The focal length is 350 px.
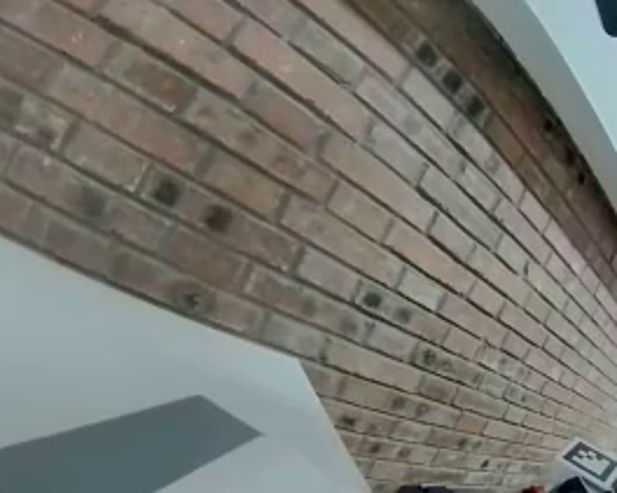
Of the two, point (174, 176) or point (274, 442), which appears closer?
point (274, 442)

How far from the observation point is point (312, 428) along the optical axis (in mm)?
376

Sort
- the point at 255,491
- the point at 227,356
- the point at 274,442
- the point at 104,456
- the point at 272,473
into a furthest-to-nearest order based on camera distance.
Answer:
the point at 227,356, the point at 274,442, the point at 272,473, the point at 255,491, the point at 104,456

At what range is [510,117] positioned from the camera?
0.63 meters

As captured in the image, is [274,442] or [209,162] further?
[209,162]

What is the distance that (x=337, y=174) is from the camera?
1.857 ft

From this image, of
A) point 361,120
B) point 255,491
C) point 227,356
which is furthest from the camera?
point 361,120

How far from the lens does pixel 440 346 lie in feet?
2.25

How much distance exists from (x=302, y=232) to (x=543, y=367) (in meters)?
0.81

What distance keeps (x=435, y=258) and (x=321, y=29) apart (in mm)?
436

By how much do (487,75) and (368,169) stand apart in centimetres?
31.2

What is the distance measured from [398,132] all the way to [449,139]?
0.11 m

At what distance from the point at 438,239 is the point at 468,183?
127 millimetres

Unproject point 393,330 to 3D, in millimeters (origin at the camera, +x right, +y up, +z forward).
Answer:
(157, -158, 642)

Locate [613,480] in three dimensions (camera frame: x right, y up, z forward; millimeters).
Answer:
(274, -216, 199)

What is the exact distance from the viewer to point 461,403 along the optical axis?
73.7 cm

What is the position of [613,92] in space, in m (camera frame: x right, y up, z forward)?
(0.569, 0.344, 0.520)

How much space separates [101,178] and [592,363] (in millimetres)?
1407

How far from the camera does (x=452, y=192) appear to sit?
0.63m

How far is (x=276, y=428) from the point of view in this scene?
0.35 m

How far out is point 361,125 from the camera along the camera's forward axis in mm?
563

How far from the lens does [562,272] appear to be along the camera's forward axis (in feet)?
2.52

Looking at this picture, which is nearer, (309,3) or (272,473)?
(272,473)
